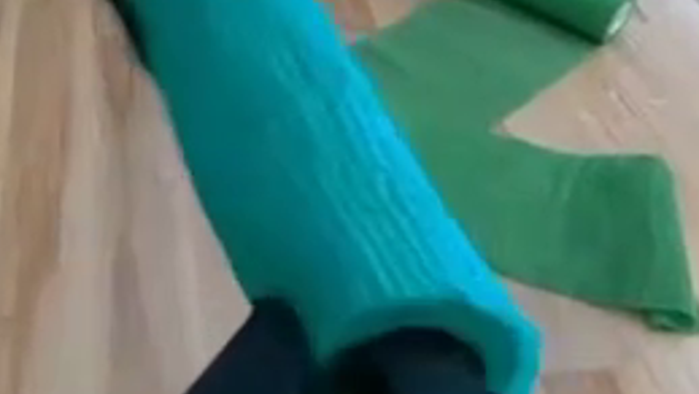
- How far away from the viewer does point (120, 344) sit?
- About 345 mm.
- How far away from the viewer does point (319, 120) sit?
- Maybe 112 mm.
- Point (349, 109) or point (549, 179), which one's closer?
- I'd say point (349, 109).
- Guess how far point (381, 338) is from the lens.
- Somewhere near 94 mm.
